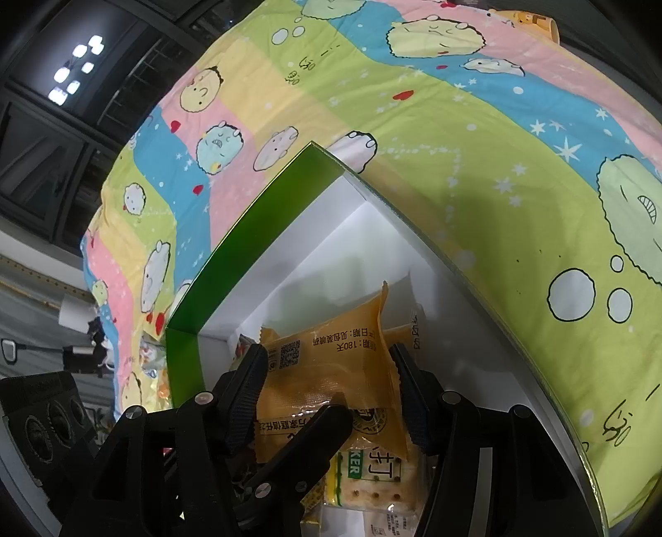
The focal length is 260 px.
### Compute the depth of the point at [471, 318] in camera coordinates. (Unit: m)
0.125 meters

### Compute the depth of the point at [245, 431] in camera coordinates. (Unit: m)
0.072 meters

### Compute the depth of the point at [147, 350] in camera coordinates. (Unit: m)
0.289 meters

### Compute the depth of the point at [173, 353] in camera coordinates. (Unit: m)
0.187 meters

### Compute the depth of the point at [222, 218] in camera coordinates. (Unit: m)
0.339 meters

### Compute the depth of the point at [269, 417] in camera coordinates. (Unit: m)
0.110 meters

